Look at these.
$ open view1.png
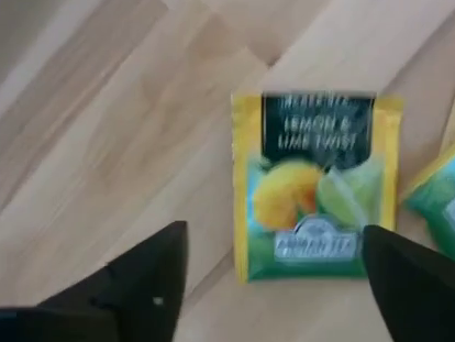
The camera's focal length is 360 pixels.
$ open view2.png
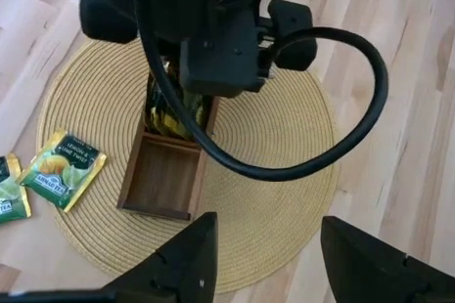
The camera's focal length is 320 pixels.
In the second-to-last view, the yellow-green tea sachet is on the right.
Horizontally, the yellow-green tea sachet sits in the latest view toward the left.
